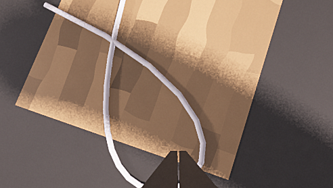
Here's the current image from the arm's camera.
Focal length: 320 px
The spot at pixel (321, 63) — depth (centimetres)? Return JSON.
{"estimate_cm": 34.9}

The spot at pixel (258, 96) — depth (centimetres)? Return JSON.
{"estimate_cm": 35.0}

Estimate the distance that separates the spot at pixel (49, 91) and the spot at pixel (258, 96). I need it in centimetres. Return JSON.
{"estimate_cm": 24.0}

If I drew a straight line from the spot at pixel (22, 110) to the spot at pixel (321, 63), how long would it be (centimetres)? Return JSON.
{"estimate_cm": 34.3}

Depth of the spot at pixel (22, 110) from the viewer (centimetres)? Return JSON.
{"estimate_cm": 38.3}

Would you say the spot at pixel (49, 91) lies more than 64 cm from where the camera is? Return JSON.
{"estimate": false}

